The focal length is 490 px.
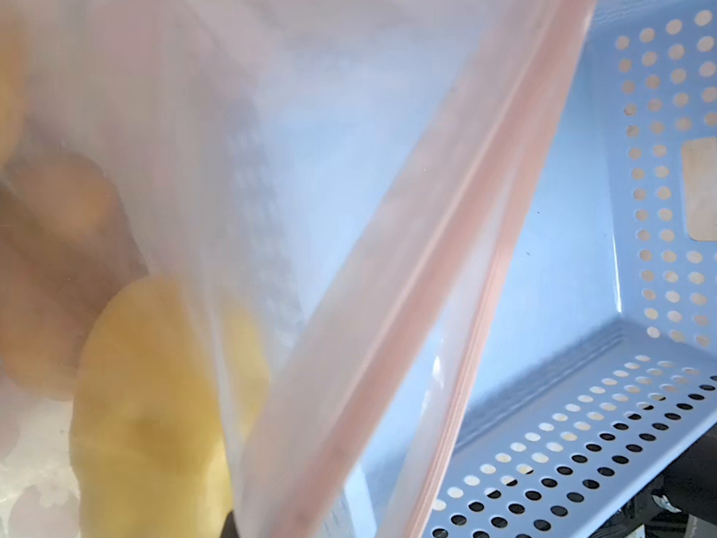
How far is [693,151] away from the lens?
1.297ft

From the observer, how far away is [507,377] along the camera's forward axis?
379 millimetres

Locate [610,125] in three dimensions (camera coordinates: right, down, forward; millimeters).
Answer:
(179, -100, 411)

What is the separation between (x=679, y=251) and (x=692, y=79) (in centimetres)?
11.0

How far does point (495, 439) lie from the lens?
0.36 metres

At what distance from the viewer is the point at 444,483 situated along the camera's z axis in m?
0.33

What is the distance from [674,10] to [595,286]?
0.18 m

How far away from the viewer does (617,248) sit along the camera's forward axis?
43.7cm

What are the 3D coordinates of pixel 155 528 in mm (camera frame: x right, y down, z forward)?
(-56, 68, 128)

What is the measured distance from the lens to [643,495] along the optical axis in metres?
0.46

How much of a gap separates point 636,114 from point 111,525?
41.2cm

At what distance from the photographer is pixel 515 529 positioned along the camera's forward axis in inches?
11.45

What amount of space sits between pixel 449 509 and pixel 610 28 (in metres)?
0.33

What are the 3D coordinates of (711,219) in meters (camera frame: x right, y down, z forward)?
(0.232, -0.032, 0.396)

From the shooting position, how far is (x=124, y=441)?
0.13 m

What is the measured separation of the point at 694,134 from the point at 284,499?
39.5 centimetres

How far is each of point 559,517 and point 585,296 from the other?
0.580 feet

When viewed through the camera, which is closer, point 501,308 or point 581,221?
point 501,308

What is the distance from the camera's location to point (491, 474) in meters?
0.33
